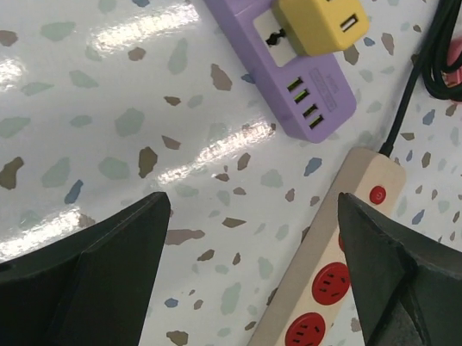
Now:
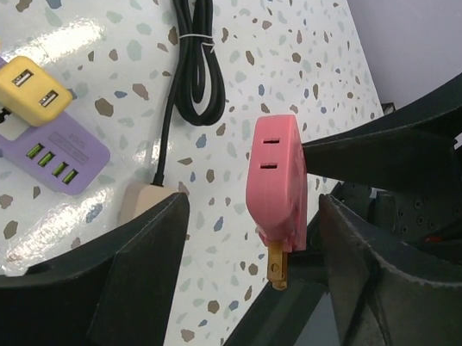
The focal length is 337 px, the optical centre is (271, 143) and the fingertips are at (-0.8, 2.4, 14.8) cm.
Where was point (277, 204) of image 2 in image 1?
out of view
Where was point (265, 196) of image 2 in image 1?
out of view
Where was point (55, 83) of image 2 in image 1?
[359, 6]
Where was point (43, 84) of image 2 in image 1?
[349, 4]
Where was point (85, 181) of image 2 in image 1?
[328, 130]
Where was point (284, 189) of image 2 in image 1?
out of view
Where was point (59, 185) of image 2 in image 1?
[304, 127]
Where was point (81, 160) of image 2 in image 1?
[330, 106]
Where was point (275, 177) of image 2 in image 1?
out of view
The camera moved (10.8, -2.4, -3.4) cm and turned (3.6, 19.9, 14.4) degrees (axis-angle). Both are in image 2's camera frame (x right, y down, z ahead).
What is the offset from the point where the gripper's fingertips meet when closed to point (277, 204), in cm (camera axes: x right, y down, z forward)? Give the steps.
In image 1: out of view, so can't triangulate
Estimated depth ≈ 13.1 cm
Right of the camera = (x - centre x) × depth / focal length = (277 - 271) × 13.1 / 337 = 0.2 cm
Down from the camera = (y - centre y) × depth / focal length = (204 - 143) × 13.1 / 337 = 2.4 cm
From the fingertips = (right, down, depth) - fingertips = (0.2, 2.4, 13.1) - (-0.8, 2.4, 14.8) = (1.0, 0.0, -1.7) cm
Is that point where the fingertips would close? maybe
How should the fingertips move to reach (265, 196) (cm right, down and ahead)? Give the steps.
In image 1: out of view, so can't triangulate
Estimated depth ≈ 13.1 cm
Right of the camera = (x - centre x) × depth / focal length = (265 - 271) × 13.1 / 337 = -0.2 cm
Down from the camera = (y - centre y) × depth / focal length = (196 - 143) × 13.1 / 337 = 2.1 cm
From the fingertips = (right, down, depth) - fingertips = (-0.2, 2.1, 13.1) - (-0.8, 2.4, 14.8) = (0.6, -0.3, -1.7) cm
Is that point where the fingertips would close? maybe
